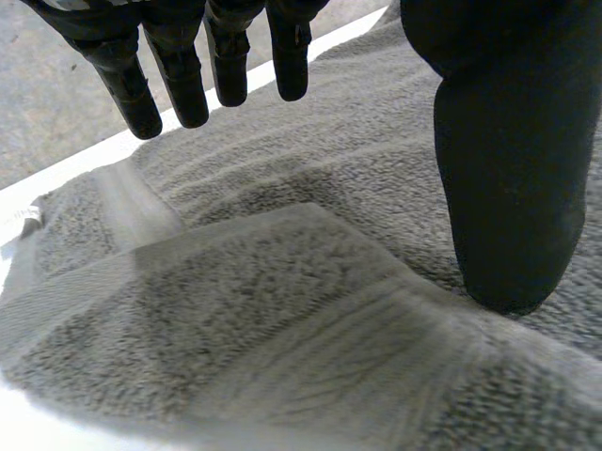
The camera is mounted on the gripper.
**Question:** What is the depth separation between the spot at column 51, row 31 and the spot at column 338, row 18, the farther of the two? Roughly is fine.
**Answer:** 18 centimeters

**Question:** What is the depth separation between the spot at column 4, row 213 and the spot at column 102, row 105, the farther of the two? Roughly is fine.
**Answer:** 12 centimeters

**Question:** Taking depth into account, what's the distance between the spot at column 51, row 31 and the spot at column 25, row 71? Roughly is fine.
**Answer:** 6 centimeters

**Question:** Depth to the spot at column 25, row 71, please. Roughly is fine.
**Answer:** 48 centimeters

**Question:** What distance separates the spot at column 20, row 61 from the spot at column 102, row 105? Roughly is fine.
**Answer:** 10 centimeters

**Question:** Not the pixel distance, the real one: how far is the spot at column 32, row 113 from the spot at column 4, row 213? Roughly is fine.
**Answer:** 17 centimeters

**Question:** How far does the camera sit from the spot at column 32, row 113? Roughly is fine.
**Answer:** 50 centimeters

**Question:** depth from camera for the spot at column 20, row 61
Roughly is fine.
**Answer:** 47 centimeters

